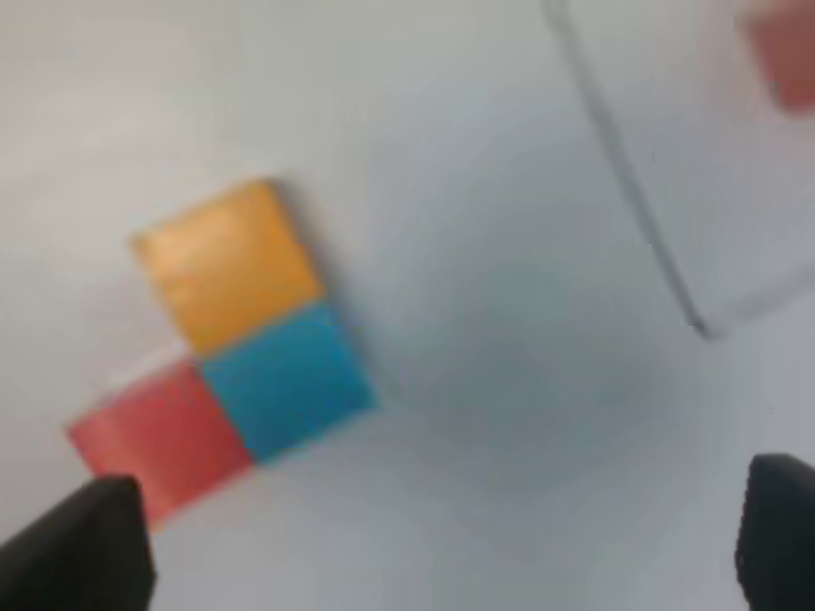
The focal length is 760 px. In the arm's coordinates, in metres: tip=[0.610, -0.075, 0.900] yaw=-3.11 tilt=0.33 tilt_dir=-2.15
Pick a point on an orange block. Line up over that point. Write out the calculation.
Orange block: pixel (227, 264)
Where the gripper would land: (349, 370)
Error right in the image ≈ -0.034 m
Error up in the image ≈ 0.032 m
Image right, in the arm's axes = (cos(yaw), sin(yaw)) = (cos(-3.11), sin(-3.11)) = (-1.000, -0.032)
Image up, in the arm's axes = (-sin(yaw), cos(yaw)) = (0.032, -1.000)
Move = error right · image right + error up · image up = -0.034 · (-1.000, -0.032) + 0.032 · (0.032, -1.000) = (0.035, -0.031) m
Goal = tip + move = (0.610, -0.075) + (0.035, -0.031) = (0.645, -0.106) m
Distance to move = √(0.035² + (-0.031)²) = 0.047 m
Lined up already (within 0.02 m)? 0.047 ≥ 0.02, so no
